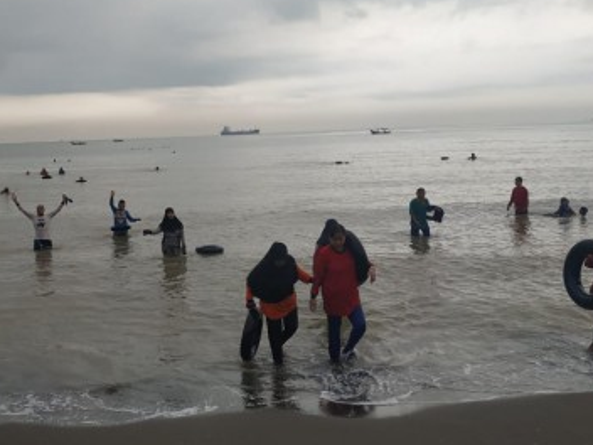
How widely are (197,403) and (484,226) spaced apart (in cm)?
1794

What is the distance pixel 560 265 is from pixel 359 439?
11.2 metres

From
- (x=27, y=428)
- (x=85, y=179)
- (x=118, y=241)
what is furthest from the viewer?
(x=85, y=179)

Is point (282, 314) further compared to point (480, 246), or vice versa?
point (480, 246)

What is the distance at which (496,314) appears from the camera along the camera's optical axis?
1141cm

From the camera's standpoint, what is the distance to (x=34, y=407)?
719 centimetres

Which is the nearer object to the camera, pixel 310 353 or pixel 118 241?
pixel 310 353

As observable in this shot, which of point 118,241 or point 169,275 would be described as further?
point 118,241

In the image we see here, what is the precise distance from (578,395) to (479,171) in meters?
53.7

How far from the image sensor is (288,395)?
7.52m

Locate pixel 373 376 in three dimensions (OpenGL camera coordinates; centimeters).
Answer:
(92, -189, -824)

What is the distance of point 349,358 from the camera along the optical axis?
883 cm

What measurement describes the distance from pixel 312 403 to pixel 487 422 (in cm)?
178

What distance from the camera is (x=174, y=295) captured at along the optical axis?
43.1 ft

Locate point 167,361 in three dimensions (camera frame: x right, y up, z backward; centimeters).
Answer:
(-178, -191, -889)

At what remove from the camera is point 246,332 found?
850cm

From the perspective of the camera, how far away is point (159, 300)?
12672 mm

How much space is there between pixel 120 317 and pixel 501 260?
9760mm

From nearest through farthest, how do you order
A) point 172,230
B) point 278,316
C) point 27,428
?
point 27,428 < point 278,316 < point 172,230

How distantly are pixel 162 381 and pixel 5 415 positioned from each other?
6.19 ft

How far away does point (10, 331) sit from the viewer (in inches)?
415

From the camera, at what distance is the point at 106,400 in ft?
24.3

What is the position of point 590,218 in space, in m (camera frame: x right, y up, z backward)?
(10.96, 0.19, -25.69)
